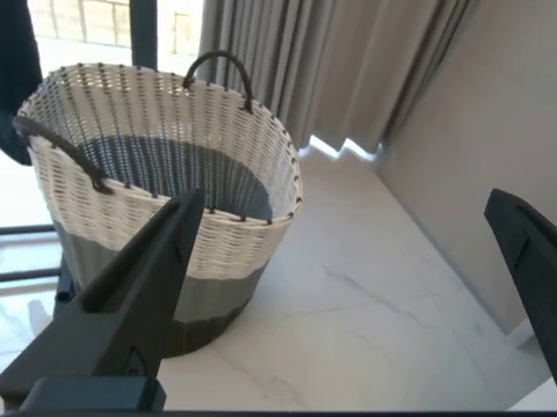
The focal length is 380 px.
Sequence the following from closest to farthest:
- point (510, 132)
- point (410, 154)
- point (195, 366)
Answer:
point (195, 366)
point (510, 132)
point (410, 154)

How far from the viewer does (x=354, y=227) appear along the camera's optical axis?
49.64 inches

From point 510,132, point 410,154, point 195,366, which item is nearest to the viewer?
point 195,366

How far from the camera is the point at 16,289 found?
2.848ft

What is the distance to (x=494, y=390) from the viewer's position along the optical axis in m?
0.89

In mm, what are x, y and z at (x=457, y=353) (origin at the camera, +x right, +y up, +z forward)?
(476, -387, 953)

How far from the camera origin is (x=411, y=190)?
139.9cm

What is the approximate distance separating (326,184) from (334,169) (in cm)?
12.1

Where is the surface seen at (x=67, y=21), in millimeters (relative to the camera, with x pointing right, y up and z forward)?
(-693, 621, 1303)

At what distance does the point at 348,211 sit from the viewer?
1.32m

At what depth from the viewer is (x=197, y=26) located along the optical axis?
135.5cm

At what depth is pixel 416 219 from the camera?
1368 millimetres

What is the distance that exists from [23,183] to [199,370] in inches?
29.10

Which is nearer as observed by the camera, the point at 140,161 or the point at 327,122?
the point at 140,161

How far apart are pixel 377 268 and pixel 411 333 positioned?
0.23m

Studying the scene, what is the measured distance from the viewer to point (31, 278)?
35.11 inches

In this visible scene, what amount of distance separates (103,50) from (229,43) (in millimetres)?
489

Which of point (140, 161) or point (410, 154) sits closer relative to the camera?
point (140, 161)

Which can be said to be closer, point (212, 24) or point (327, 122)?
point (212, 24)

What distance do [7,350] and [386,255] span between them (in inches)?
38.31

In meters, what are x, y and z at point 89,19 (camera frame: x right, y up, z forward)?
(-0.627, 0.636, 1.312)

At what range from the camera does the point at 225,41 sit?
1.20 m

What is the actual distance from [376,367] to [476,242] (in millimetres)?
538
